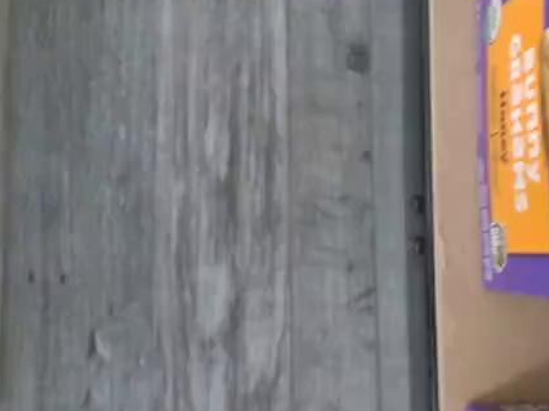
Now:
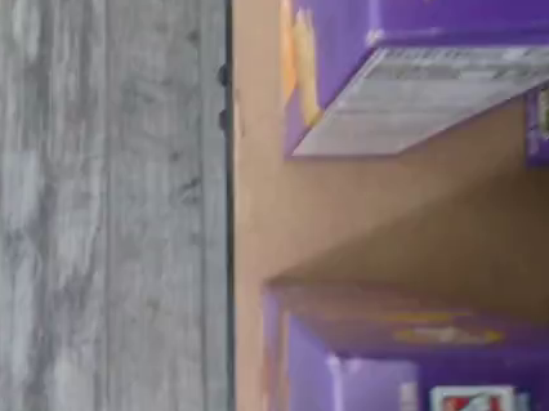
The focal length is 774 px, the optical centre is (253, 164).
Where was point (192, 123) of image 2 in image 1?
[368, 237]
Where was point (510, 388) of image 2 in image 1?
out of view
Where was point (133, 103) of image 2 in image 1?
[313, 219]
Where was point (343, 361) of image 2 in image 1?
out of view
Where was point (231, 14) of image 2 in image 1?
[430, 154]
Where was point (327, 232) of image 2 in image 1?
[527, 359]
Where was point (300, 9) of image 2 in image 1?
out of view
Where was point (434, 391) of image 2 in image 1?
out of view
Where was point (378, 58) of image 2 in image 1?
out of view
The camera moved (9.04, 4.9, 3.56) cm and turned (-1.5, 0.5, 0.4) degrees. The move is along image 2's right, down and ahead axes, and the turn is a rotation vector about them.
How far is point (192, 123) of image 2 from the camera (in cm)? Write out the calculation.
Same point in image 1: (368, 237)
Lens distortion: small
Corrected for the turn = (368, 237) rotated by (1.5, -0.5, -0.4) degrees = (361, 216)
Shift in x = 361 - 192 = 169 px
Pixels from centre = 361 - 253 = 108 px
Depth = (focal length * move right - pixels from centre * move ahead) / shift = (774 * 9.04 - 108 * 3.56) / 169 = (6996.96 - 384.48) / 169 = 6612.48 / 169 = 39.1 cm
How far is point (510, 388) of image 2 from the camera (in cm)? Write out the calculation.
Same point in image 1: out of view, so can't triangulate
Depth by eye ~ 11.8 cm
